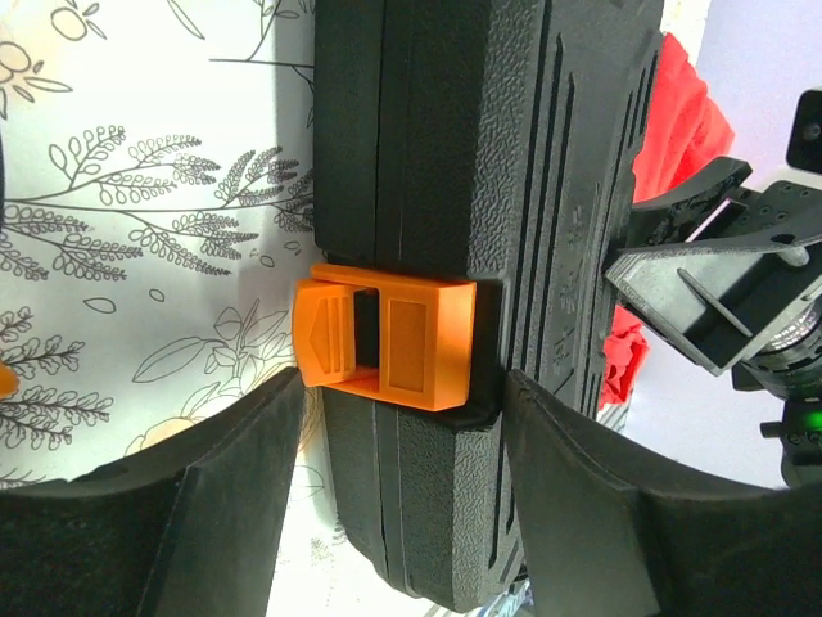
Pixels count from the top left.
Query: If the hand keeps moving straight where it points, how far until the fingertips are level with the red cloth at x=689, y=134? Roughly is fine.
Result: About 0.33m.
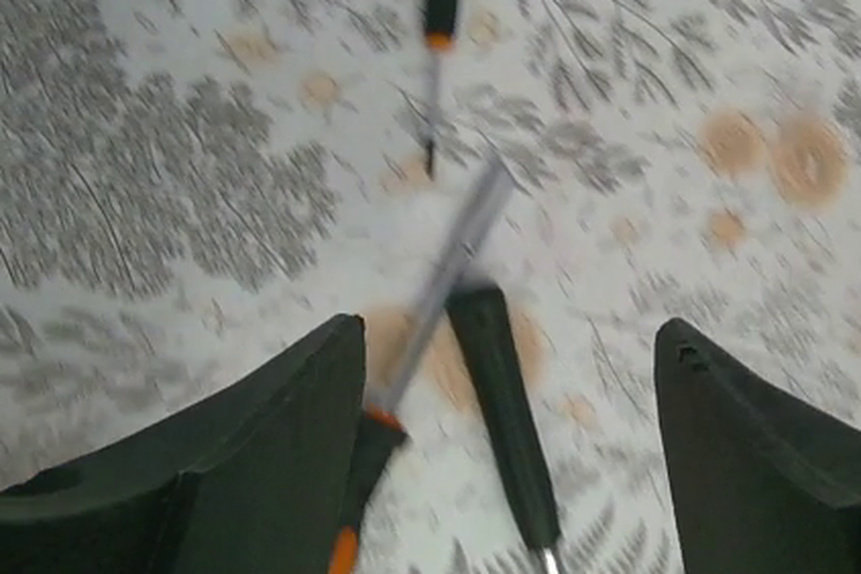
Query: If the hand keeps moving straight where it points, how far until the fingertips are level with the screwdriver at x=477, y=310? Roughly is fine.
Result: About 0.09m.
